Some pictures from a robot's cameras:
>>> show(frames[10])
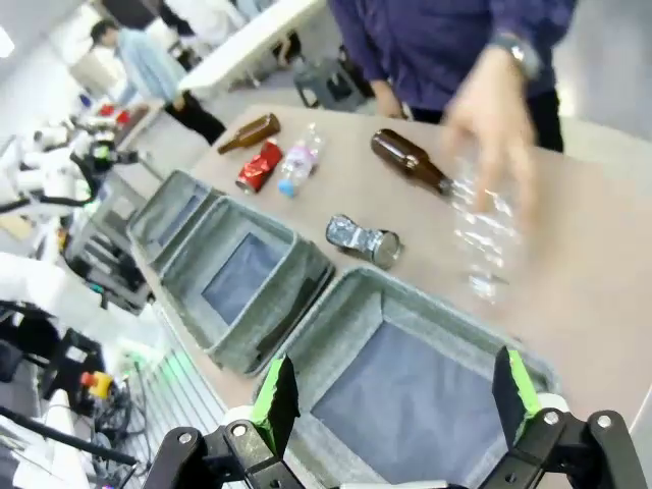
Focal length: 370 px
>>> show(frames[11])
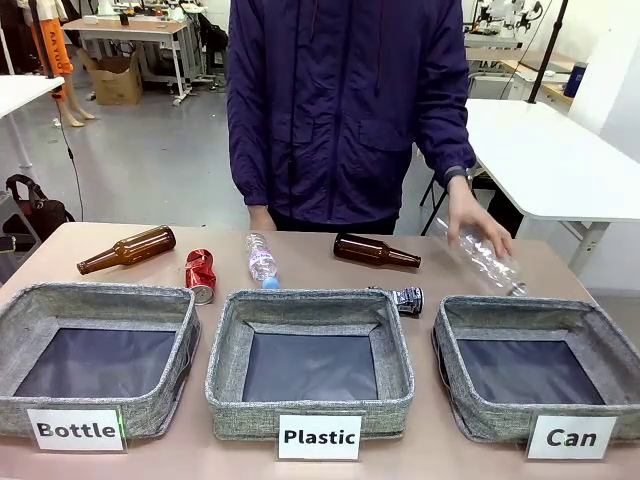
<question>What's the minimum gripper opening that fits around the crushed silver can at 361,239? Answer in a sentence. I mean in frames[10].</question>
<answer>In reality, the crushed silver can at 361,239 is 4.1 cm wide.</answer>
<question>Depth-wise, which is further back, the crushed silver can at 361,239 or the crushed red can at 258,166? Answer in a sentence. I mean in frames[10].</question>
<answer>Depth comparison of the crushed silver can at 361,239 and the crushed red can at 258,166: the farther is the crushed red can.</answer>
